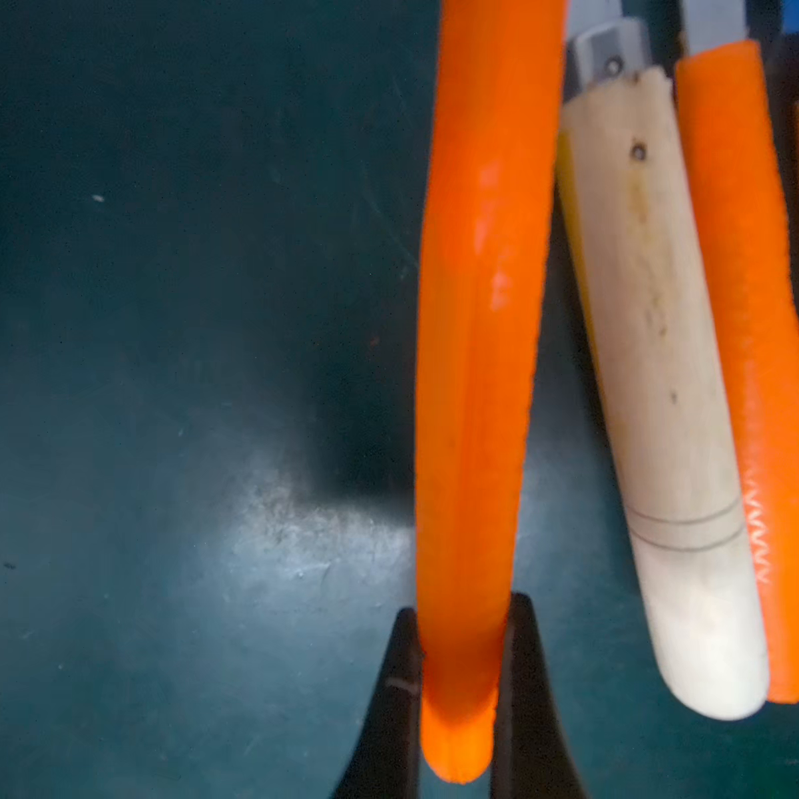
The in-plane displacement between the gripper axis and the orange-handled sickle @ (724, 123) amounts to 2in right and 4in up.
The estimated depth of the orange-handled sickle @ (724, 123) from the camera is 3in.
